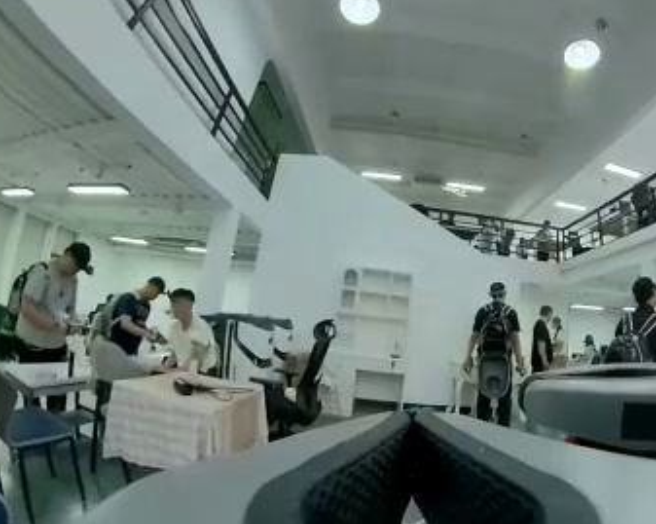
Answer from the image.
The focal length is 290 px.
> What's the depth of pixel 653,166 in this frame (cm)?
438.8cm.
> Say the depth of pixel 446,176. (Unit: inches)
Depth: 330.9in.
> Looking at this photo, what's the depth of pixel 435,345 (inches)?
Depth: 162.2in.
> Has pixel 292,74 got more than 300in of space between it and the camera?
Nope.
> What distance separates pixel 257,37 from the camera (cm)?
The depth is 426.6cm.
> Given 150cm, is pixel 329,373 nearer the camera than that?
Nope.
